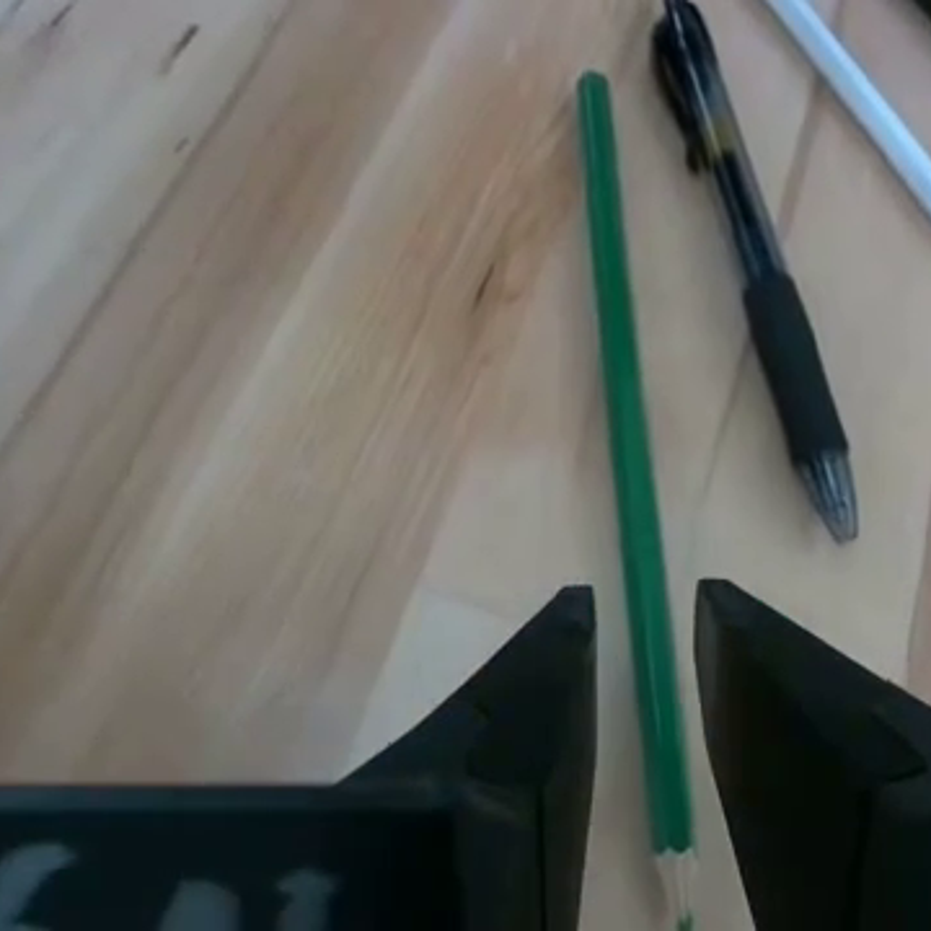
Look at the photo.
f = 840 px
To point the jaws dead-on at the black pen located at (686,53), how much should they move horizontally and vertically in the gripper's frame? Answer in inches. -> It's 0.7 inches right and 3.2 inches up in the gripper's frame.
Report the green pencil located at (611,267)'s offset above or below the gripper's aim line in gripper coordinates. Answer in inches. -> Move the gripper 1.4 inches up.
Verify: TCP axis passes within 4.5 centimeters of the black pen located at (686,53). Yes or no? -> no
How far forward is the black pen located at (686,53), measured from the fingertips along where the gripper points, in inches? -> 4.8 inches or so.
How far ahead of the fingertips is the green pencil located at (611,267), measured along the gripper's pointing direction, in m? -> About 0.081 meters, forward only.
